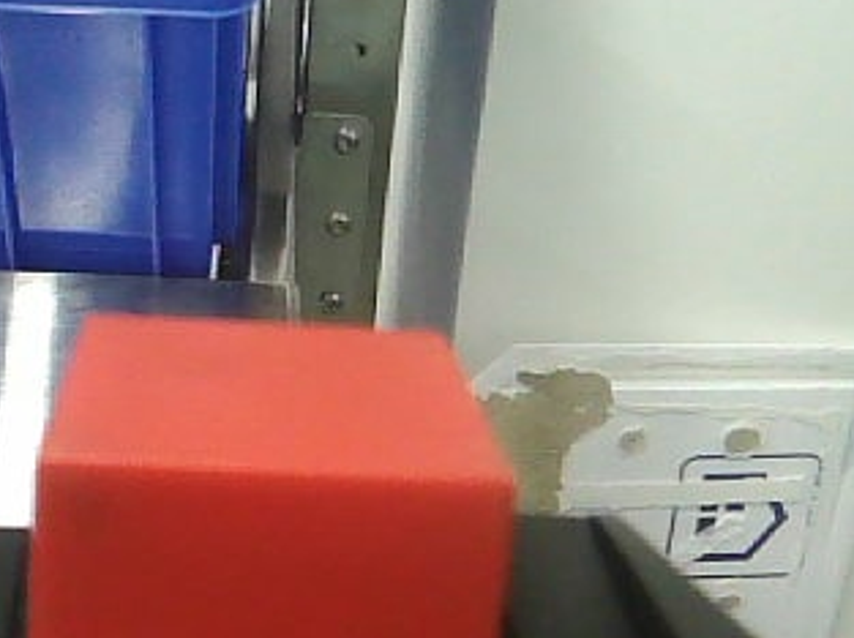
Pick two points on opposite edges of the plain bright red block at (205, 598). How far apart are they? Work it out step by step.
Real span ≈ 3.3 cm
Edge pixels: (30, 589), (501, 615)
Span in pixels = √((501 - 30)² + (615 - 589)²) = 472 px
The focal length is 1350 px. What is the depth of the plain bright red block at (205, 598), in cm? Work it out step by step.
Depth = focal length × real span / span in pixels = 1350 × 3.3 / 472 = 9.4 cm
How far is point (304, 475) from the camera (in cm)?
8.8
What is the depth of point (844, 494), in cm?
89.7
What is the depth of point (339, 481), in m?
0.088
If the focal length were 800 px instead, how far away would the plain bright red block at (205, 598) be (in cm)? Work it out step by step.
Depth = focal length × real span / span in pixels = 800 × 3.3 / 472 = 5.6 cm
